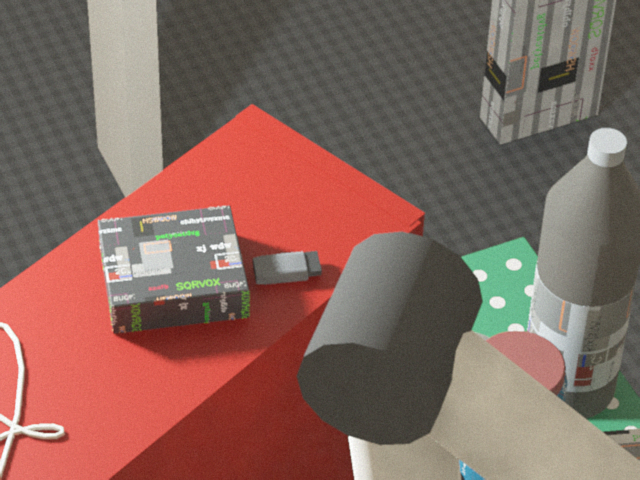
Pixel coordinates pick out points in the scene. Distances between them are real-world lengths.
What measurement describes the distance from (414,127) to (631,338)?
0.564 m

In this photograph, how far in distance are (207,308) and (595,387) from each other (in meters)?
0.662

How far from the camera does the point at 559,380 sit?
5.889 ft

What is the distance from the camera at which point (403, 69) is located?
12.099ft

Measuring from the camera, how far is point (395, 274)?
1173 millimetres

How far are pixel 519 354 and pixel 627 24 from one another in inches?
81.23

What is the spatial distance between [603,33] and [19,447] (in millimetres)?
2322

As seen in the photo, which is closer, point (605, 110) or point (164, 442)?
point (164, 442)

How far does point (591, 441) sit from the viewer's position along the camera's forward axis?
120.9cm

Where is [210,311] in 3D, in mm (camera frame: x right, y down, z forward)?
(-70, 46, 1359)

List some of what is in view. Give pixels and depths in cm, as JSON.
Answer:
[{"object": "bottle", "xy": [589, 270], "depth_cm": 181.3}]

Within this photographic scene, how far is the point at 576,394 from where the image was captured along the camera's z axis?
193.0 cm

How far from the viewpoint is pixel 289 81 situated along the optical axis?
3.659 meters

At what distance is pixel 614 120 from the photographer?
11.845 feet

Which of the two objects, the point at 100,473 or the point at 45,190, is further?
the point at 45,190

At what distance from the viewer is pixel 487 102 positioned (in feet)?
11.666

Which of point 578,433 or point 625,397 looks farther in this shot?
point 625,397

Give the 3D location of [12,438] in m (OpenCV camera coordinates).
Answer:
(-0.187, 0.120, 1.295)
